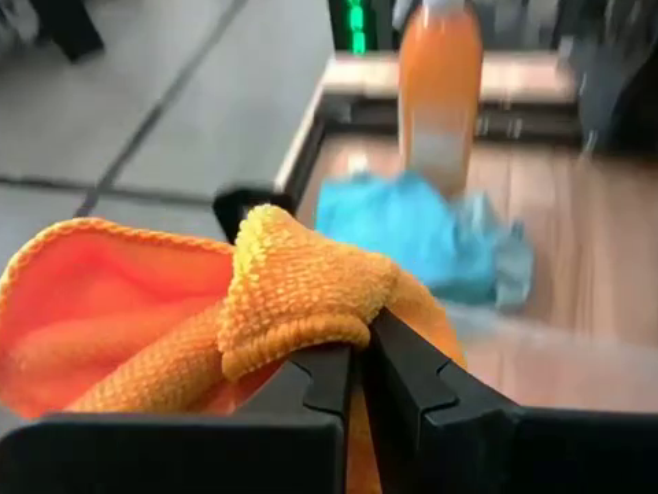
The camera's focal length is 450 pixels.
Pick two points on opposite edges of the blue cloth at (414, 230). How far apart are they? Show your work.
True span ≈ 22.0 cm
Endpoints: (320, 201), (532, 268)
Apparent span = √((532 - 320)² + (268 - 201)²) = 222 px
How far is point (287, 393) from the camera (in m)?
0.06
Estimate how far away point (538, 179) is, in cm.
49.2
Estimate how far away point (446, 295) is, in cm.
38.7
